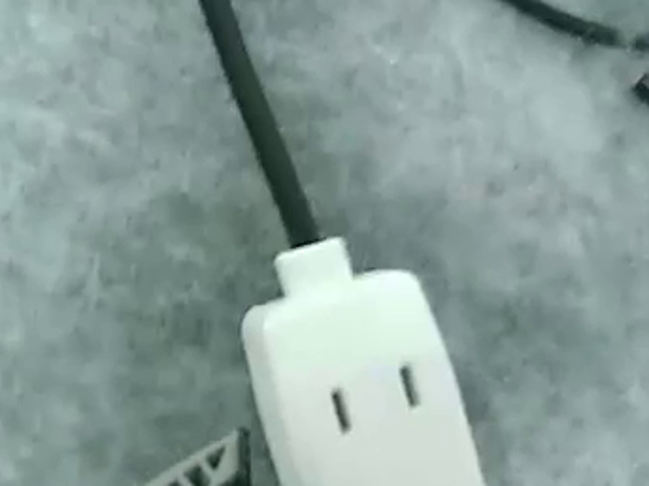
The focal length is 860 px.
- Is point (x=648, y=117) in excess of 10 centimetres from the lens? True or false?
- True.
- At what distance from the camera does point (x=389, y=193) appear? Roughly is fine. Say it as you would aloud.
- Seventeen centimetres.
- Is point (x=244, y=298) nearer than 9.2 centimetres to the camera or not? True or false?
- False.
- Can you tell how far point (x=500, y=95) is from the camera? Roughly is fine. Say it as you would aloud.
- Seventeen centimetres.
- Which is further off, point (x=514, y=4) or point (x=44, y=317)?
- Point (x=514, y=4).
